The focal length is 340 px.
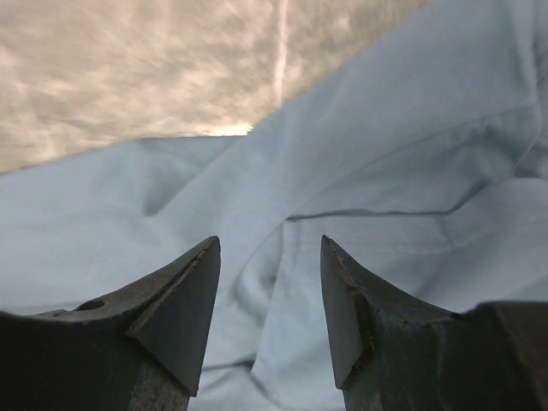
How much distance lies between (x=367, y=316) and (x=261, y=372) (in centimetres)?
22.5

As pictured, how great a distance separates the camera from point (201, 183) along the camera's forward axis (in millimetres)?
230

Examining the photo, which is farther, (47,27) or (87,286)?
(87,286)

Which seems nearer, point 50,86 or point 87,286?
point 50,86

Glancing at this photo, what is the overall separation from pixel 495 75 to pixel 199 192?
0.642 feet

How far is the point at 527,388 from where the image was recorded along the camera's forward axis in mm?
29

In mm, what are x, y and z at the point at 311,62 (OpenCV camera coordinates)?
(18, -86, 203)

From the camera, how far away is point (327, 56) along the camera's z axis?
0.660ft

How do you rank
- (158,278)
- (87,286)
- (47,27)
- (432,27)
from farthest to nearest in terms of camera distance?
(87,286), (47,27), (432,27), (158,278)

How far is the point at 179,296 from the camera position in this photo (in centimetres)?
9.1

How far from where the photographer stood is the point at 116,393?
63 mm

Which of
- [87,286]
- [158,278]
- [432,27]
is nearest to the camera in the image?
[158,278]

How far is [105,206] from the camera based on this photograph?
0.244 meters

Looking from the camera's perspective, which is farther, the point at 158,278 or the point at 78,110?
the point at 78,110

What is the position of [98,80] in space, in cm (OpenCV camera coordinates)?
(-12.1, -8.2, 22.2)

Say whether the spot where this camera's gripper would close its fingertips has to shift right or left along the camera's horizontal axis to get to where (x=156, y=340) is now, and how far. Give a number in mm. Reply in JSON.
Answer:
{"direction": "left", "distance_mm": 23}

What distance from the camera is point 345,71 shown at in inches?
7.96

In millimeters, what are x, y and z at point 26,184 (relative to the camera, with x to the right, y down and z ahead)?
(-189, -14, 247)

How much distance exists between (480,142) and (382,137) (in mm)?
59

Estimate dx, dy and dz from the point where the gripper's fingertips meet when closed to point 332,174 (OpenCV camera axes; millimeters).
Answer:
(39, -37, 69)

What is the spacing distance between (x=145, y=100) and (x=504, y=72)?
0.220 meters

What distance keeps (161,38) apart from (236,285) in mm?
173

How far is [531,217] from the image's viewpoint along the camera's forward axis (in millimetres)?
207

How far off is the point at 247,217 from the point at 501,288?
0.168 m

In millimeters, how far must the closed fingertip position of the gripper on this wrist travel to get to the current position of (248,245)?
90

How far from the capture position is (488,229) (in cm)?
21.3

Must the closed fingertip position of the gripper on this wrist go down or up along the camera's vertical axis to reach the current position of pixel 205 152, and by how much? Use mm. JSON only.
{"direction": "up", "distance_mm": 52}
